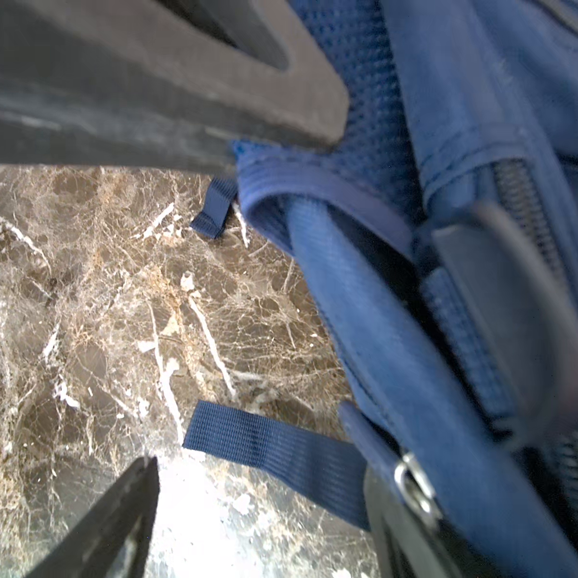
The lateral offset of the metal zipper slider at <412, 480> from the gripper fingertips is 3.3 centimeters right.
